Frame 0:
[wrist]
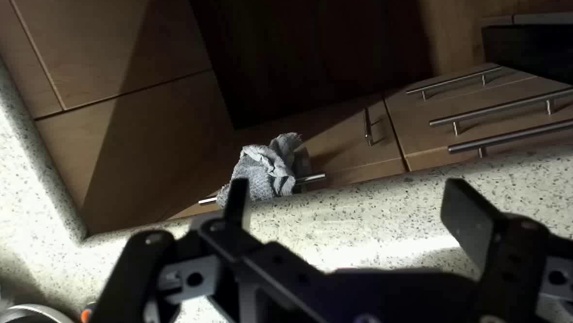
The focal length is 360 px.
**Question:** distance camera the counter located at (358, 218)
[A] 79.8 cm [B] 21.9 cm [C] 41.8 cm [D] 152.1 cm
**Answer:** C

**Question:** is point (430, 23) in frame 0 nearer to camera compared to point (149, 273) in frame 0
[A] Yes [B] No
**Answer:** B

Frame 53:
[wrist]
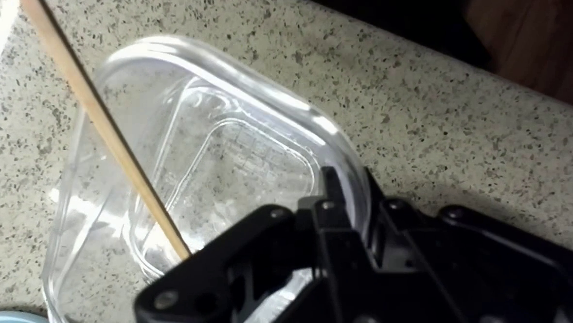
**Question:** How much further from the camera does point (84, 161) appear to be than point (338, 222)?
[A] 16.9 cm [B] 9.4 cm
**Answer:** A

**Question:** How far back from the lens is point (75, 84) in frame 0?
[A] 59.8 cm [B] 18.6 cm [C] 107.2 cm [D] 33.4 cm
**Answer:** A

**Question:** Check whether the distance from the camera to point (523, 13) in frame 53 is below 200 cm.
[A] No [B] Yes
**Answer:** B

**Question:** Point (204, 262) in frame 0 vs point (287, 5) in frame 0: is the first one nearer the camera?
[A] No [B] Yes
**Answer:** B

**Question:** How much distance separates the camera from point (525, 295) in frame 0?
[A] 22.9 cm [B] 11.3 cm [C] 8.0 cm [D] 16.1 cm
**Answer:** C

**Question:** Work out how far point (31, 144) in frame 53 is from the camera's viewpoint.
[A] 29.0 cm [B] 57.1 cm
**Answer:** A

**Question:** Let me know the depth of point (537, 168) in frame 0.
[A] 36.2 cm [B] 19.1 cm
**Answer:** A

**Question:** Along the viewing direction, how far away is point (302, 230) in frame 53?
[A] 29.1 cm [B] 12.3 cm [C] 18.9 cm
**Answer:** B

